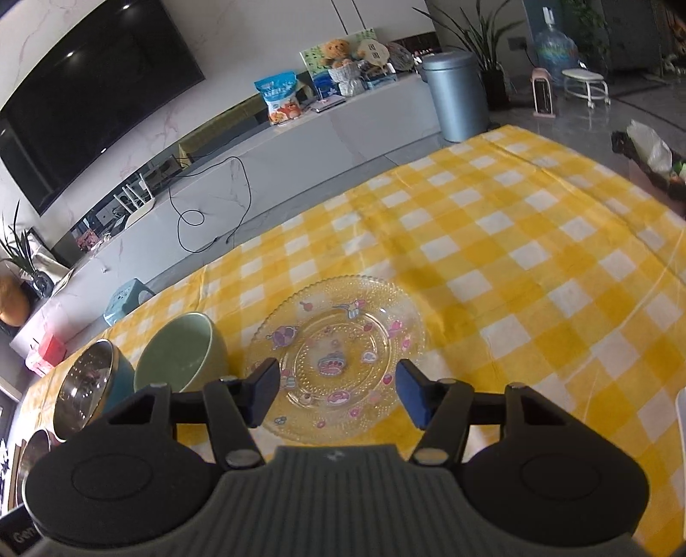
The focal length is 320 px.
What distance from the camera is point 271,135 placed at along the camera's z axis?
126.5 cm

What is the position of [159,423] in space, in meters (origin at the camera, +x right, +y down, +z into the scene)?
(-0.043, 0.032, 0.064)

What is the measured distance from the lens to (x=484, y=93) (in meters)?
1.078

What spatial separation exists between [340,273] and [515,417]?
252 mm

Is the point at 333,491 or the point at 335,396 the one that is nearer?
the point at 333,491

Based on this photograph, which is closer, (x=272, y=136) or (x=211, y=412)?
(x=211, y=412)

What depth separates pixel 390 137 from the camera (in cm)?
134.1

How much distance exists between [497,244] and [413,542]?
0.890ft

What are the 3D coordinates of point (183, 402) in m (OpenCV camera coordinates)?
(-0.045, 0.033, 0.082)

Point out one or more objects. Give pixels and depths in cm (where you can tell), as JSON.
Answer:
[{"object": "yellow checked cloth", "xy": [515, 266], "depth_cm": 23.7}, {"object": "green bowl", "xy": [180, 351], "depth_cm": 27.5}, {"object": "clear glass plate", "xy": [339, 343]}, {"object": "blue bowl", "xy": [92, 381], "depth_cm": 26.9}]

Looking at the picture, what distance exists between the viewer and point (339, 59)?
1192 mm

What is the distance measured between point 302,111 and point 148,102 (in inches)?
28.87

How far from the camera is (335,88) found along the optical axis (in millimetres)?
1336

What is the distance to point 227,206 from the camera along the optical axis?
4.445 ft

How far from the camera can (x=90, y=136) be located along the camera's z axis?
1.057 metres

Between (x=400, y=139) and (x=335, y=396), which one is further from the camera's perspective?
(x=400, y=139)

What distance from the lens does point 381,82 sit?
1.243m

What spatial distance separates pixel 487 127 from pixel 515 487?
58.84 inches
